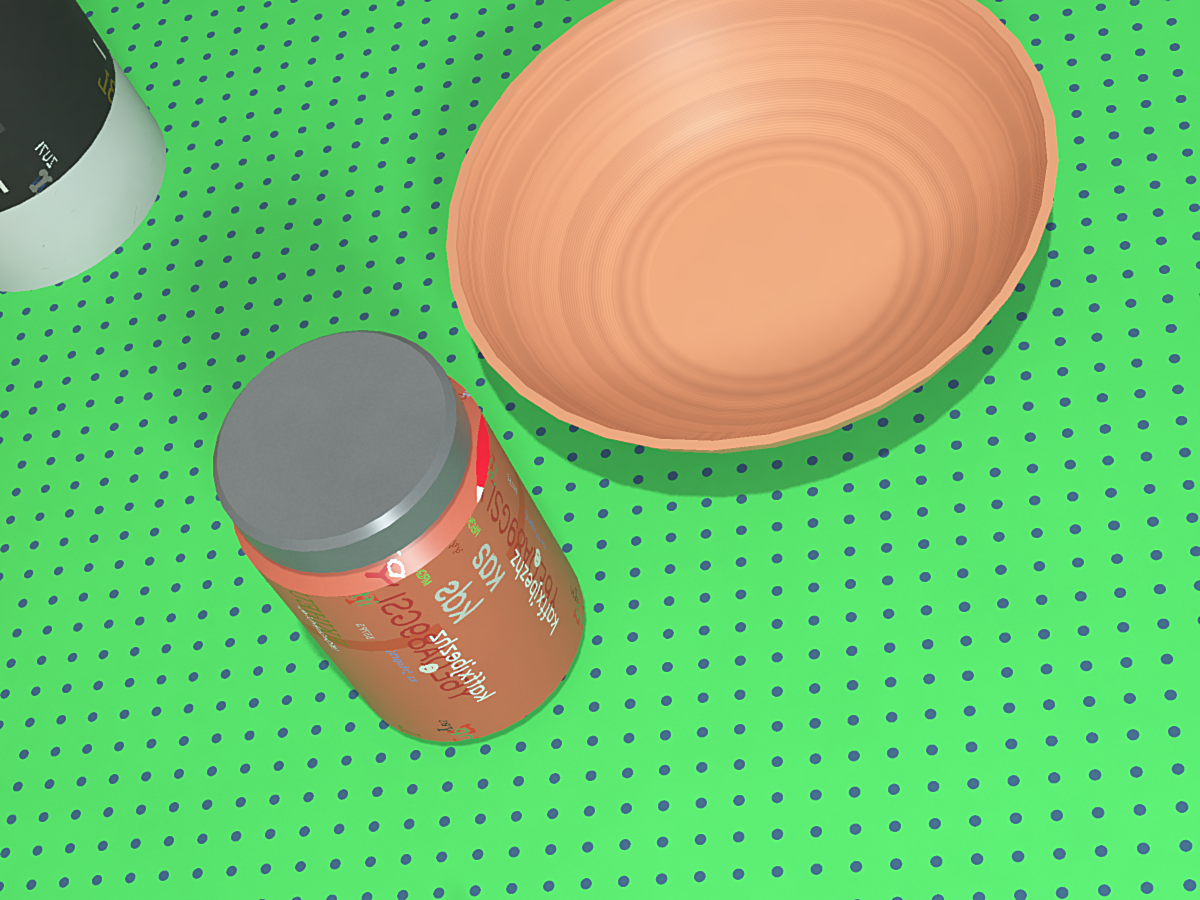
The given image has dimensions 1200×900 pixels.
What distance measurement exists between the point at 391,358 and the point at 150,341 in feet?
0.662

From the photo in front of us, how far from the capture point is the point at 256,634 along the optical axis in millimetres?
673

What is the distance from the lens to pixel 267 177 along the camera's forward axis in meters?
0.770

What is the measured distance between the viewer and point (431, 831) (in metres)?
0.623

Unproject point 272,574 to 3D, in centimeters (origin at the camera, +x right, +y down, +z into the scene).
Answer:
(-8.2, 3.1, 56.6)

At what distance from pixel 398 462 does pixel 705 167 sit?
20.5 centimetres

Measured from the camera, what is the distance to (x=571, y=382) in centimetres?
66.1

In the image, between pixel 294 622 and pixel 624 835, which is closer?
pixel 624 835

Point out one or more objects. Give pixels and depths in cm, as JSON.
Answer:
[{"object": "jar", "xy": [399, 534], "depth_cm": 54.8}]

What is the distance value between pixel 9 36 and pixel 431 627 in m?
0.252

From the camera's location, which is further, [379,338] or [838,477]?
[838,477]

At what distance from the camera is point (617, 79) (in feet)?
2.339

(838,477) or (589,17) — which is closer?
(838,477)

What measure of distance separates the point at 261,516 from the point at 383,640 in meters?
0.049

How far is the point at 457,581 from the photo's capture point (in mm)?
569

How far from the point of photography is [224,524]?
2.288 ft

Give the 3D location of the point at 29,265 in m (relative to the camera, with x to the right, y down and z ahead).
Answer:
(-0.191, -0.062, 0.761)

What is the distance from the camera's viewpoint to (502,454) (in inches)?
23.01
